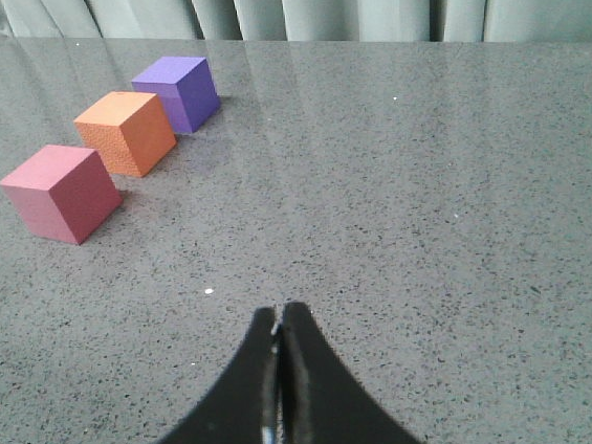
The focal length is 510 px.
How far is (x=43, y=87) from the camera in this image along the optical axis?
730 mm

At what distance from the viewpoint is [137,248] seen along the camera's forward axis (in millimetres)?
419

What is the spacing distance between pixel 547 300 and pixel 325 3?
1.646 feet

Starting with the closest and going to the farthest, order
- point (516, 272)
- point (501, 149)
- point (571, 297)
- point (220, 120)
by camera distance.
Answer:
1. point (571, 297)
2. point (516, 272)
3. point (501, 149)
4. point (220, 120)

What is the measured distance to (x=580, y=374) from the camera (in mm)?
278

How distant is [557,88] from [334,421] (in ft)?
1.649

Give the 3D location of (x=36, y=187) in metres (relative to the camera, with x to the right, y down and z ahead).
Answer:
(-0.206, -0.027, 0.405)

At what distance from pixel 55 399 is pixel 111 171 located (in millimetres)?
254

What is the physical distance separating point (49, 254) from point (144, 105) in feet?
0.531

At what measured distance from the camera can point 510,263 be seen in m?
0.341

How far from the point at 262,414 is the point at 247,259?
0.314 meters

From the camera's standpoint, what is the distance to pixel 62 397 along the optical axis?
32.3 cm

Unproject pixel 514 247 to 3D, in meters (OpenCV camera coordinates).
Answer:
(0.145, 0.017, 0.351)

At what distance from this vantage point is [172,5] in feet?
2.510

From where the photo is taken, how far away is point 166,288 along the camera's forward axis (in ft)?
1.242

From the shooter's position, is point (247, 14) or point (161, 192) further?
point (247, 14)

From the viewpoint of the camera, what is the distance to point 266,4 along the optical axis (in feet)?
2.385

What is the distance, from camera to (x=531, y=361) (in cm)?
28.8

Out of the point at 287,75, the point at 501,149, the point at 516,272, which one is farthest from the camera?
the point at 287,75

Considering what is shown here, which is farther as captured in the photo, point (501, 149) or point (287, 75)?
point (287, 75)

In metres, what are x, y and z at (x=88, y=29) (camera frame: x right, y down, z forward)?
(-0.357, -0.331, 0.873)

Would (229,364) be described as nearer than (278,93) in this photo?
Yes

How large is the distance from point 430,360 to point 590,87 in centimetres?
33.3
